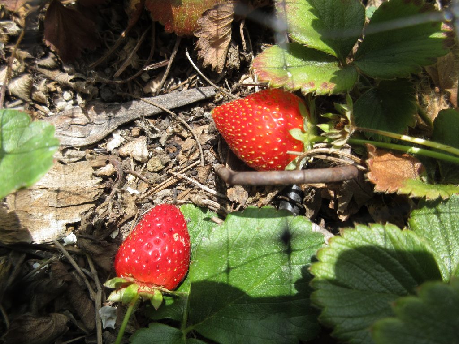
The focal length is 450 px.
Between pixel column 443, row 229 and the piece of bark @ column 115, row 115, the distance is 5 in.
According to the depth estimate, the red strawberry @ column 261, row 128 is 6 in from the camera.
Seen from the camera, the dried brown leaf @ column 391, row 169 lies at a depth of 5 in.
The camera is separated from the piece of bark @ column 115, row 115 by 7 in.
